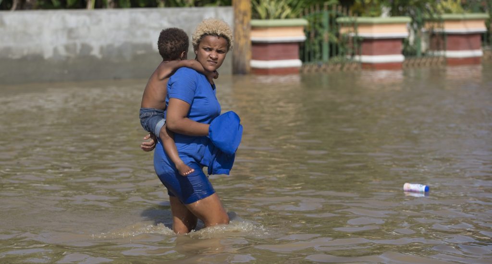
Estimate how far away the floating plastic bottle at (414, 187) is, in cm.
686.3
